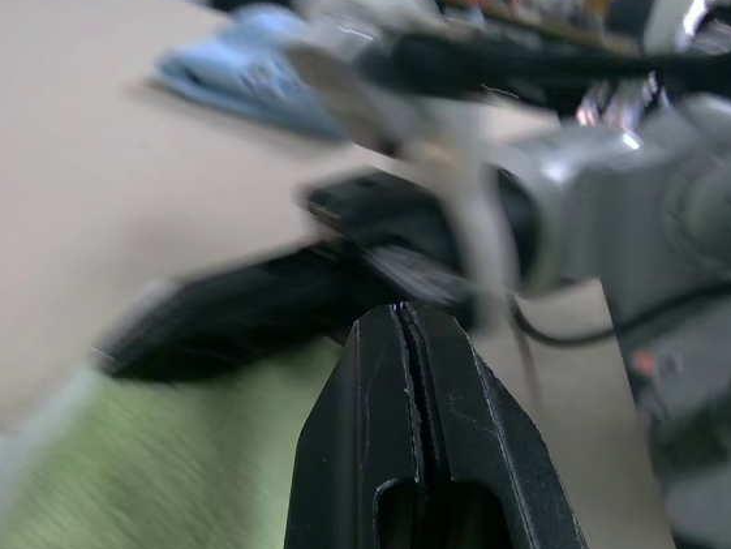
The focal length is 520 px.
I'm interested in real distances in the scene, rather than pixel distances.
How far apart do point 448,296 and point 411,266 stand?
13mm

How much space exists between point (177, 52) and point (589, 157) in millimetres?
317

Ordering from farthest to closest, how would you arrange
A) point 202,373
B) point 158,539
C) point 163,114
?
point 163,114 → point 202,373 → point 158,539

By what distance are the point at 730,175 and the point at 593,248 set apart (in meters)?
0.048

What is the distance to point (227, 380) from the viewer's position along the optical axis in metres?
0.146

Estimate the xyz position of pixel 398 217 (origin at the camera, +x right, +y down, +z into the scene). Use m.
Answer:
(0.009, -0.016, 0.145)

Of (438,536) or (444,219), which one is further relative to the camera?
(444,219)

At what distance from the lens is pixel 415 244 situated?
0.146 m

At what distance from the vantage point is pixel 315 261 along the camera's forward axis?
150mm

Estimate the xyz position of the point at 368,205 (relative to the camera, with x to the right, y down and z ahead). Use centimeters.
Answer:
(0.1, -2.0, 14.7)

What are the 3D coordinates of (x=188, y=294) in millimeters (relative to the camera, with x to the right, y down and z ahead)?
(-49, 5, 140)

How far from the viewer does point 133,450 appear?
12.3 centimetres

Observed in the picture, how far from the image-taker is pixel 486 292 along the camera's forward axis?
0.499ft

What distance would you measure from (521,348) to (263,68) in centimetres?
26.9

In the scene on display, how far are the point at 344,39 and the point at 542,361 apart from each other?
0.541 ft

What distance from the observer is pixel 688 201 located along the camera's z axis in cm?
18.2

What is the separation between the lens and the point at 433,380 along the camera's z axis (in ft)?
0.227

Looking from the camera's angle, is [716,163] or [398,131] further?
[716,163]

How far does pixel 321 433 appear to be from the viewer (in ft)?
0.209

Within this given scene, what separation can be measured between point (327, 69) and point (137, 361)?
9.0 cm

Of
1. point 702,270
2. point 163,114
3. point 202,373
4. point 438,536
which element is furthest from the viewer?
point 163,114

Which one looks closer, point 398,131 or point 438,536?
point 438,536

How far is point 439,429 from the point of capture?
62 millimetres
